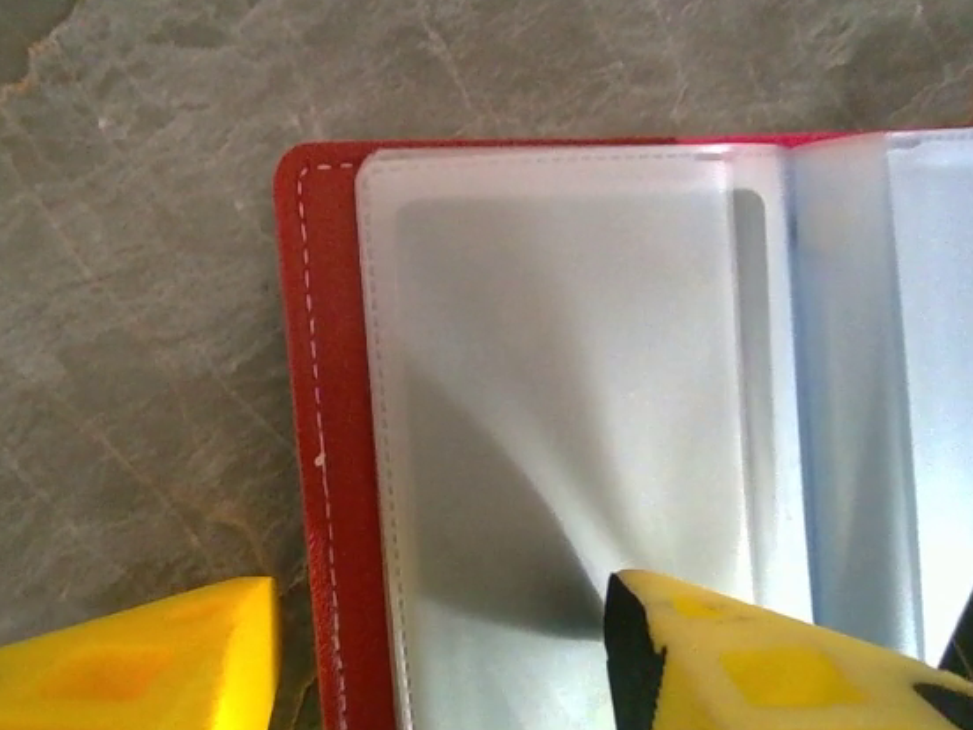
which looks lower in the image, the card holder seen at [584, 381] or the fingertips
The fingertips are lower in the image.
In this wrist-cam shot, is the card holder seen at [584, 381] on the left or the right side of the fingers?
I'd say right.
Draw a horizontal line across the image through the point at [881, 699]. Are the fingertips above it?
Yes.
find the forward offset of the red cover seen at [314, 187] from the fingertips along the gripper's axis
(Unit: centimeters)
Approximately 1.7 centimeters.
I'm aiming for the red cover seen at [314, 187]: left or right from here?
The answer is left.
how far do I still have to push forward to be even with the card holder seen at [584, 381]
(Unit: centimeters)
About 1.2 centimeters, forward only.
